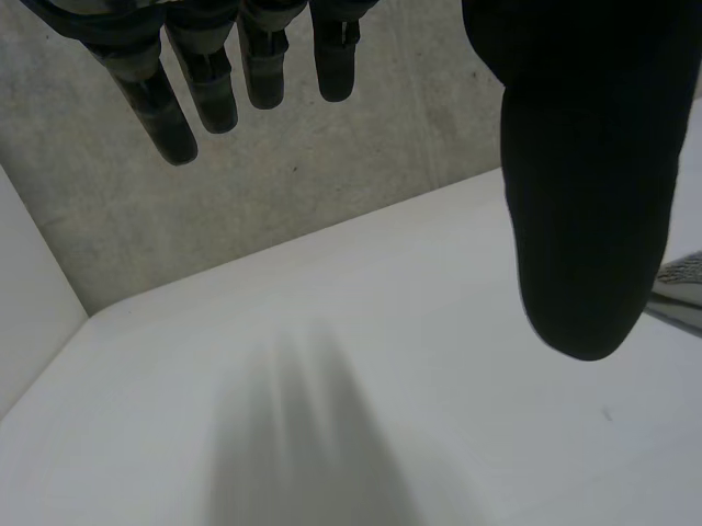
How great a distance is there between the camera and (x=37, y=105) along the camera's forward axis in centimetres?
54.5

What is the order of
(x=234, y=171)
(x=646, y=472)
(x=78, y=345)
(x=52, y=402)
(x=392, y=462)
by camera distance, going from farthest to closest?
(x=234, y=171) > (x=78, y=345) > (x=52, y=402) > (x=392, y=462) > (x=646, y=472)

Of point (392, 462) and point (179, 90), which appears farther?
point (179, 90)

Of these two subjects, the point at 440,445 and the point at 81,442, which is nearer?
the point at 440,445

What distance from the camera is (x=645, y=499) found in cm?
15.6

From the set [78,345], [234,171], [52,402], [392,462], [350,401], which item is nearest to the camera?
[392,462]

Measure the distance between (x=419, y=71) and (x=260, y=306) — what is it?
0.430 metres

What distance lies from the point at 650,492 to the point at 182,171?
610 millimetres

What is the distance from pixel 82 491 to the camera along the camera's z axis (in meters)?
0.262

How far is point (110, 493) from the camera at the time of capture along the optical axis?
252 millimetres

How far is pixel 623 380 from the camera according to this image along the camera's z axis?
211mm

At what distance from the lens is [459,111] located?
0.671 m

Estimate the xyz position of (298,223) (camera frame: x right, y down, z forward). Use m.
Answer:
(-0.082, -0.067, 0.665)

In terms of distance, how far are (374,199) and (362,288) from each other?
0.965 feet

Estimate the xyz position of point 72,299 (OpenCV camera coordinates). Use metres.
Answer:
(-0.388, 0.046, 0.593)

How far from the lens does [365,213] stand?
0.684 metres

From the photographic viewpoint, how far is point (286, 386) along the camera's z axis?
0.302m

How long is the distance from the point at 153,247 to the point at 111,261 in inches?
2.41

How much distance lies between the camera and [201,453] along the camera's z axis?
0.261 meters

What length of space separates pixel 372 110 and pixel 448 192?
0.168 meters

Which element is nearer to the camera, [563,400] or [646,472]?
[646,472]

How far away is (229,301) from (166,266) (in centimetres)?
19.8

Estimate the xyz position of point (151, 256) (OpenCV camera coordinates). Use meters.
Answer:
(-0.294, -0.014, 0.630)
